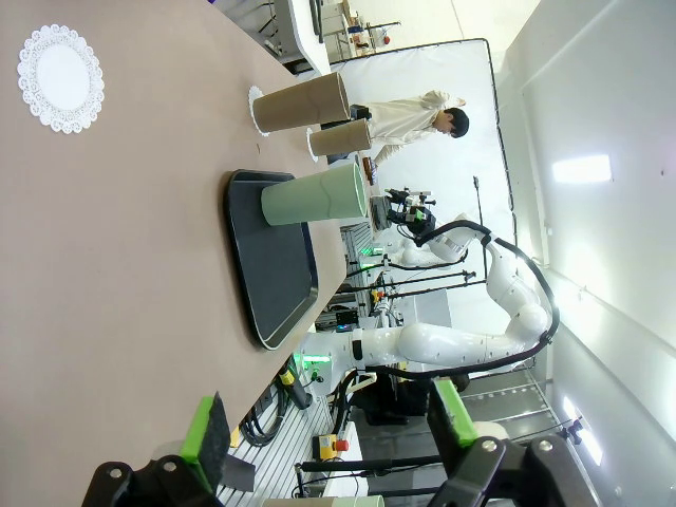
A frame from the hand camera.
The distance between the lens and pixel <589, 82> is 2.5 m.
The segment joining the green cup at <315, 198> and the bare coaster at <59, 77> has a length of 0.4 m.
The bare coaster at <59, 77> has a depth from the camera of 0.2 m.
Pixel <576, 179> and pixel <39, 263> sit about 3.9 m from each other.
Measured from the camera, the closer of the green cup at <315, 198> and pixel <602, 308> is the green cup at <315, 198>.
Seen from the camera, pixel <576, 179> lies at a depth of 3.1 m.
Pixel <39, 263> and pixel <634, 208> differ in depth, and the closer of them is pixel <39, 263>.
